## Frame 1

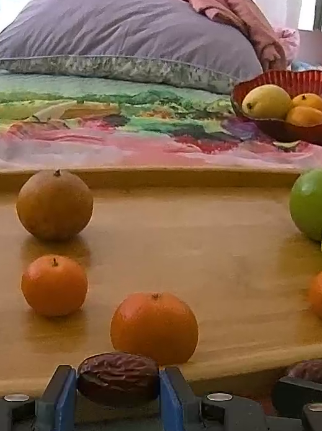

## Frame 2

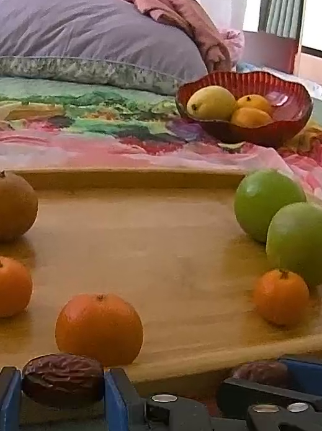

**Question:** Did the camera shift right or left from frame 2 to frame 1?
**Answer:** Left.

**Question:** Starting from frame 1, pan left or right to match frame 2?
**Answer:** Right.

